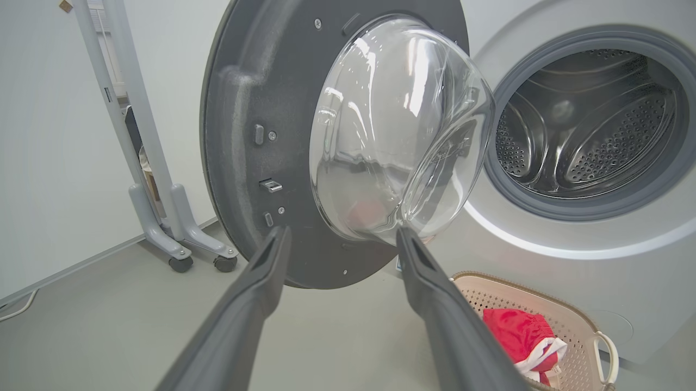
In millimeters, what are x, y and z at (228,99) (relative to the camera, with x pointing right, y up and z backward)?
(-91, 85, -197)

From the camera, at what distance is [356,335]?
617 millimetres

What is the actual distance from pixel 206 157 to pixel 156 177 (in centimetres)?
68.8

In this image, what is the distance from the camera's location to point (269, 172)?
0.776ft

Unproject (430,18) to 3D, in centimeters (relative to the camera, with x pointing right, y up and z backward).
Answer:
(9.5, 22.5, -29.9)

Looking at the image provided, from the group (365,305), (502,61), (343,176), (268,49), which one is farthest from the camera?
(365,305)

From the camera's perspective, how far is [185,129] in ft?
2.447

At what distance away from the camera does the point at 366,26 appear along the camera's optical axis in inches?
9.70

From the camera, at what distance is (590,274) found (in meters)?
0.506

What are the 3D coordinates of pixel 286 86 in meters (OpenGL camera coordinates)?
(-0.052, 0.104, -0.218)

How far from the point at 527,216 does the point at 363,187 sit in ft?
1.454

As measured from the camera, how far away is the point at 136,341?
57.6cm

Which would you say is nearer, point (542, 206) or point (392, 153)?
point (392, 153)

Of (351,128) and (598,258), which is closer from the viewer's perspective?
(351,128)

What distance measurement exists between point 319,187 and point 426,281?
0.221 metres

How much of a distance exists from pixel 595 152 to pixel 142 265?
1338mm

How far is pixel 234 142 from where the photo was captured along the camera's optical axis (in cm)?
20.6

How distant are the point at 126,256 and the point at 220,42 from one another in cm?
92.8

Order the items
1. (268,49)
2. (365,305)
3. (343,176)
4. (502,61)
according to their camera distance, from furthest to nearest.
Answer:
(365,305)
(502,61)
(343,176)
(268,49)

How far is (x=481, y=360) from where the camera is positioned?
54 millimetres

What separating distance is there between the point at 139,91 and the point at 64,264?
0.545 meters

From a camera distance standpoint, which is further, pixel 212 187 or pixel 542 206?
pixel 542 206

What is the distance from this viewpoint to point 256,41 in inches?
7.75
